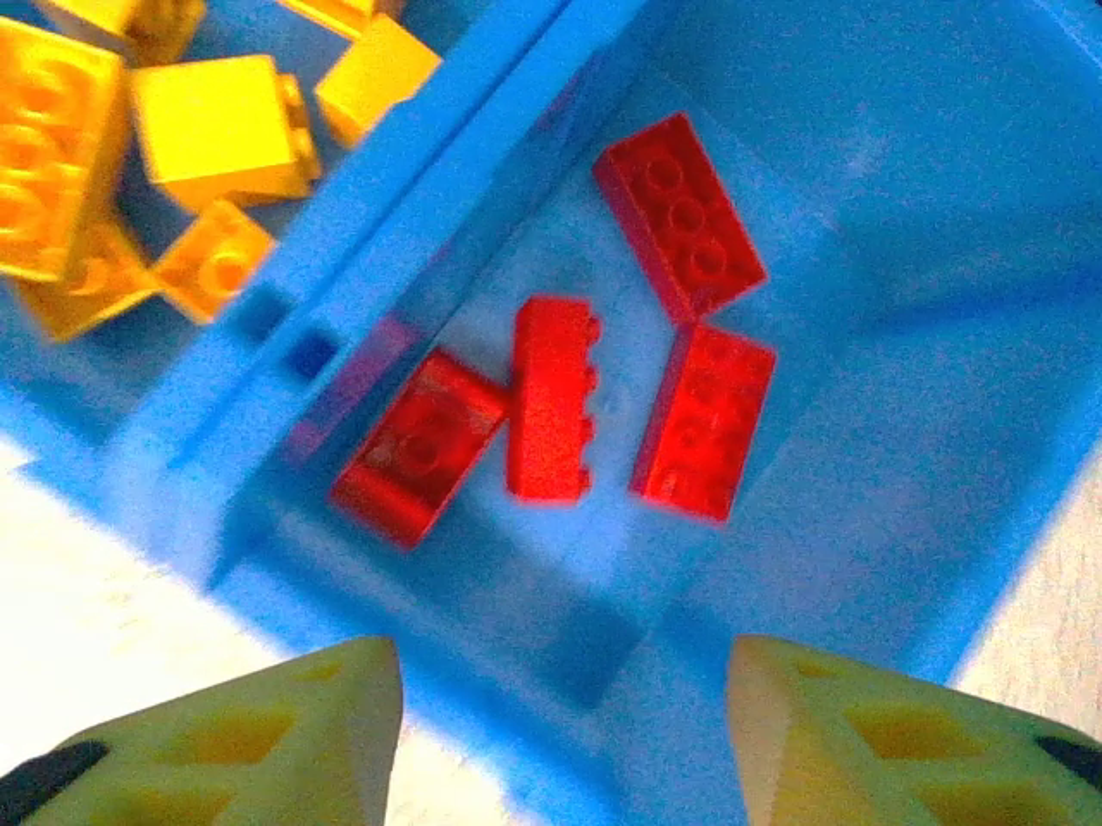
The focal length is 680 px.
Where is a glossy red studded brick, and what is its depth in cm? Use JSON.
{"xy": [403, 477], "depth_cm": 21.2}
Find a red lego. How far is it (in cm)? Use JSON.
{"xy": [660, 181], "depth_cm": 22.9}
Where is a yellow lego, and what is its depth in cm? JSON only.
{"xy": [224, 124], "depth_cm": 18.9}
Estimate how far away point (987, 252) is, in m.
0.203
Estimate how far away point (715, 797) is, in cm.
16.1
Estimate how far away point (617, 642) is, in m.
0.242
